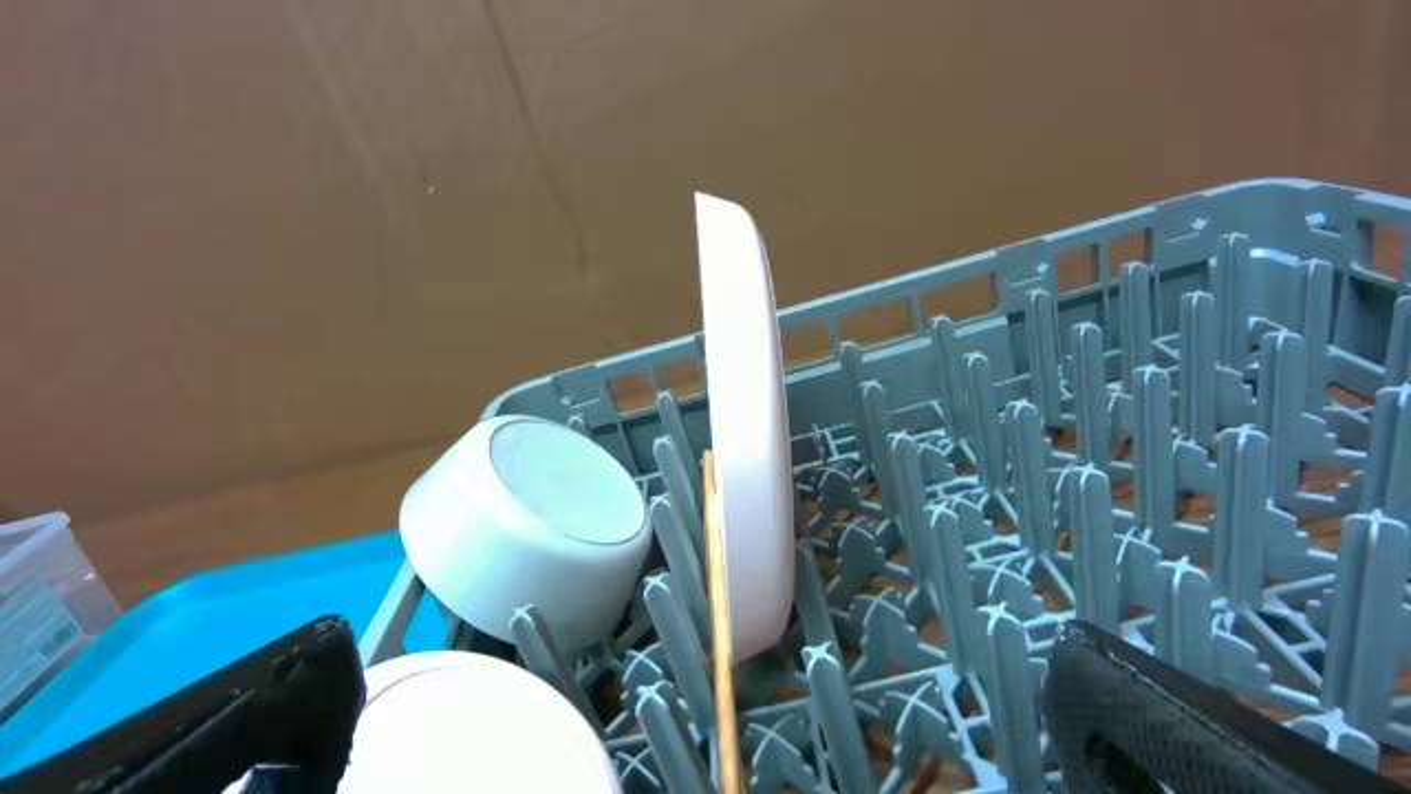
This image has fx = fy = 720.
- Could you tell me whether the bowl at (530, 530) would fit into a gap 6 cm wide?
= No.
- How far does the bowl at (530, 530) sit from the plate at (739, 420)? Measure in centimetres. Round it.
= 14
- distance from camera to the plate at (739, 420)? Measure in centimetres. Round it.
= 20
